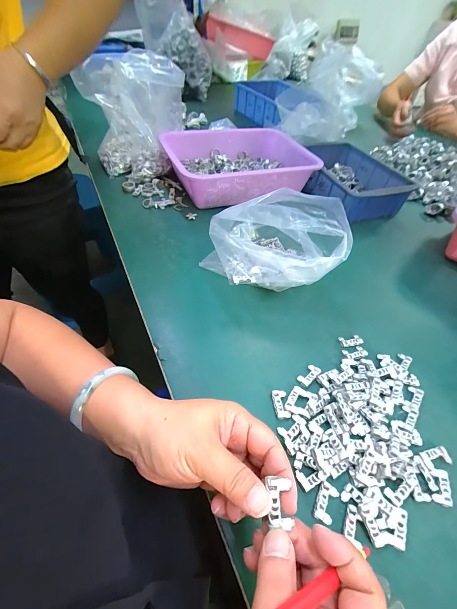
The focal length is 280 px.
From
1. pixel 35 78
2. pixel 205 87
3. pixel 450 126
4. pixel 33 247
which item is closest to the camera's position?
pixel 35 78

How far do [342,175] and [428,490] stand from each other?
2.054 feet

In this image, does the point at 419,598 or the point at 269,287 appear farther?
the point at 269,287

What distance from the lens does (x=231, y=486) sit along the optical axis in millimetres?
172

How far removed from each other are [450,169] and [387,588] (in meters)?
0.861

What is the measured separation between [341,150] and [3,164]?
0.704 m

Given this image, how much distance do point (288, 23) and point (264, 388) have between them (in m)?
1.772

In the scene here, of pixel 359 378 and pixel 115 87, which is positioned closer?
pixel 359 378

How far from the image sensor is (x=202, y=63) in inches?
39.26

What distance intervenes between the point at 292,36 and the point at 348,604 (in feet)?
6.603

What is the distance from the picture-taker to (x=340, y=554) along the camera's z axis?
0.518ft

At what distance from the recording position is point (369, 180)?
0.650 meters

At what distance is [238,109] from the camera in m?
1.005

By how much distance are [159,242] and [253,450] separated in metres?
0.367

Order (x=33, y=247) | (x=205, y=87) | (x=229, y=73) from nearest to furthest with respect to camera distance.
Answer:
(x=33, y=247) < (x=205, y=87) < (x=229, y=73)

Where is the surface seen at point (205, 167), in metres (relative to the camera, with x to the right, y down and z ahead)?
(-0.049, -0.295, 0.595)

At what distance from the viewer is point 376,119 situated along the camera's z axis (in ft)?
3.520

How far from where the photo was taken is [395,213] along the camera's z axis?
0.602 m

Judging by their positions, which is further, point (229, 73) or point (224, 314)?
point (229, 73)

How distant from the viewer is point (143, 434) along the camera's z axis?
0.629 feet

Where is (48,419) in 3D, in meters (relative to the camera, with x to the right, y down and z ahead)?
(-0.115, 0.074, 0.177)

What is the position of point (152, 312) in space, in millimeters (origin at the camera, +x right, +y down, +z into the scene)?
(-103, 10, 372)

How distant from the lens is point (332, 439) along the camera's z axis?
0.275 metres
